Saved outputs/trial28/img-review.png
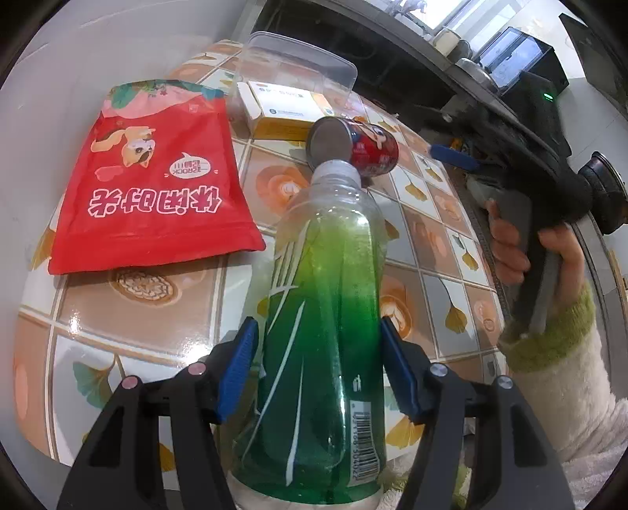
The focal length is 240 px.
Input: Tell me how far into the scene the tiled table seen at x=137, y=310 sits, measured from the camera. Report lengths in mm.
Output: 104
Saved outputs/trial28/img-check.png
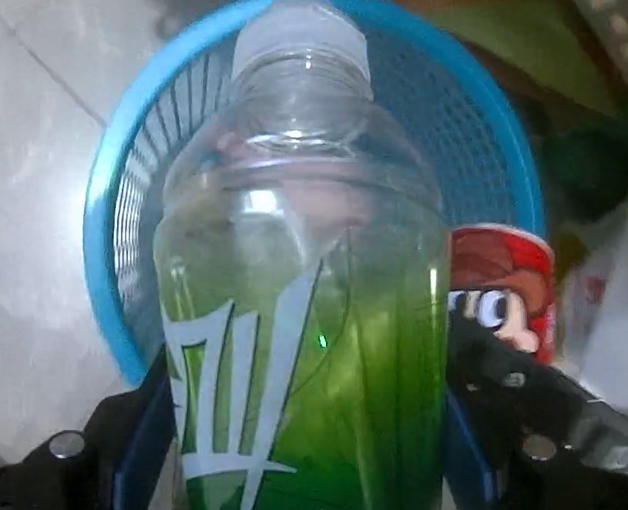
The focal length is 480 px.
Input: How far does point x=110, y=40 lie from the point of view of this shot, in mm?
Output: 363
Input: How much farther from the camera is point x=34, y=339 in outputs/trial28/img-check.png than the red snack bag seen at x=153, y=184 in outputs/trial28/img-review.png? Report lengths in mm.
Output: 226
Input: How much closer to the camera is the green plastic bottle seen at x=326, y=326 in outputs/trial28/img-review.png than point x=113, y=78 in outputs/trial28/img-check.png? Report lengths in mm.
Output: 273
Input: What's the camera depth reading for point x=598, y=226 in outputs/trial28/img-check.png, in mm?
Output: 452
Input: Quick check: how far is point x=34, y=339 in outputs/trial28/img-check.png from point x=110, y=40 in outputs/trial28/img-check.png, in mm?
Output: 273
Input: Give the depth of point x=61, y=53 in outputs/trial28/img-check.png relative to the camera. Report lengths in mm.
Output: 350
